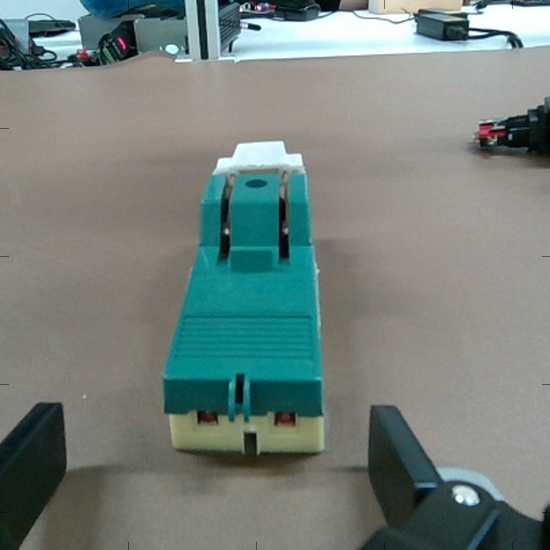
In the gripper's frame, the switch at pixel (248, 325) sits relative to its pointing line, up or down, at 1.4 inches up.
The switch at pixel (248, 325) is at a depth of 6.2 inches.
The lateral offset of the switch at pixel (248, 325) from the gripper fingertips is 0.4 inches right.
